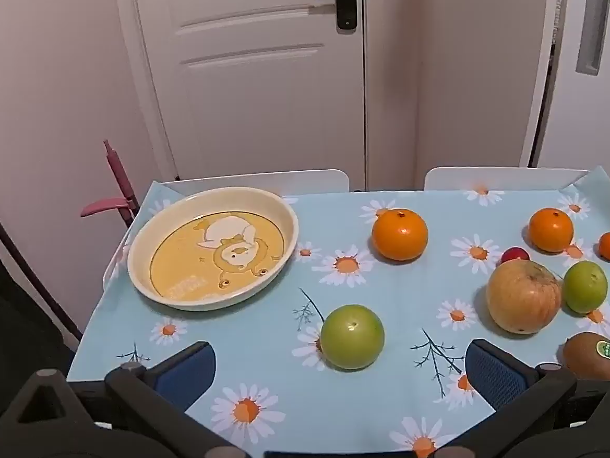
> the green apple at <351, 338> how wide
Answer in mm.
52 millimetres
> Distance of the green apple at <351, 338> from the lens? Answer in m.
0.302 metres
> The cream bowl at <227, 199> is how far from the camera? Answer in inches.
19.2 inches
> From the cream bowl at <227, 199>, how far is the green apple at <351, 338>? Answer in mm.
279 millimetres
